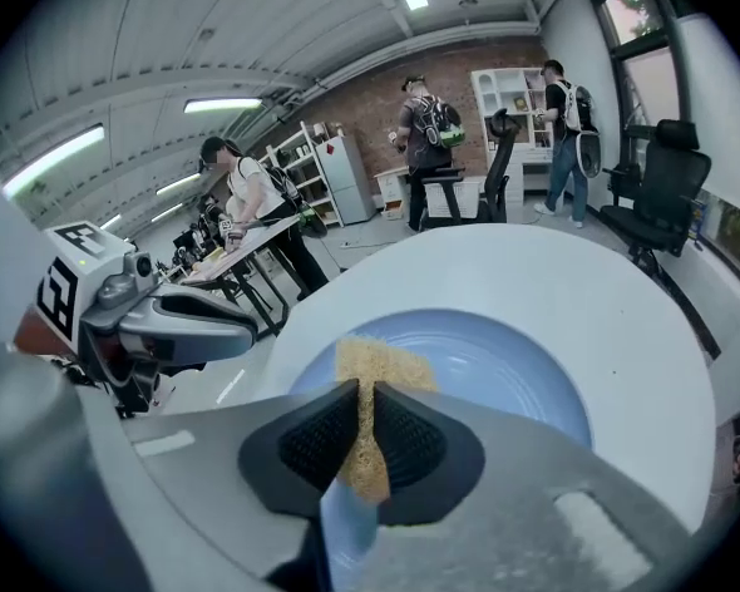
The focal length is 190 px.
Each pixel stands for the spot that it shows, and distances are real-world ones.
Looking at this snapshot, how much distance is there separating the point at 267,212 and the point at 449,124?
1.576 m

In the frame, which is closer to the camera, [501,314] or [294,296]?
[501,314]

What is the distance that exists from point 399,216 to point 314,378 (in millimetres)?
2897

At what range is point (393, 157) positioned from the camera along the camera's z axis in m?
2.692

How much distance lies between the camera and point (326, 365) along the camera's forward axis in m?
0.191

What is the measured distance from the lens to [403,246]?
0.403m

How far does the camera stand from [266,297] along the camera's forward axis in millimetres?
2005

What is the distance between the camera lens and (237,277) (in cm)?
94.6

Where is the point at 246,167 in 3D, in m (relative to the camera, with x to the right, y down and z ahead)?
(-0.796, -0.829, 0.943)

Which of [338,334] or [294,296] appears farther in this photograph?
[294,296]

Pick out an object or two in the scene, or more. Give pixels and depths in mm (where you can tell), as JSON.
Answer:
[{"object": "white table", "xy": [567, 269]}, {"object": "plate", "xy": [506, 363], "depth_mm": 139}, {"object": "sponge", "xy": [374, 365], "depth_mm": 117}]

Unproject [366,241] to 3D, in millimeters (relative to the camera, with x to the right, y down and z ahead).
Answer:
(-40, -715, 2420)

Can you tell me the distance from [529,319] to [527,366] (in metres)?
0.086

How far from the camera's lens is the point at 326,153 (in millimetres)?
2575

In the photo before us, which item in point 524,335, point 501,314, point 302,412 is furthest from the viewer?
point 501,314

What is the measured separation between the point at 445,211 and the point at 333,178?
254.5 cm

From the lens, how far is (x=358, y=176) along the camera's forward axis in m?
2.816

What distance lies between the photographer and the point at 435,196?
104.7 centimetres
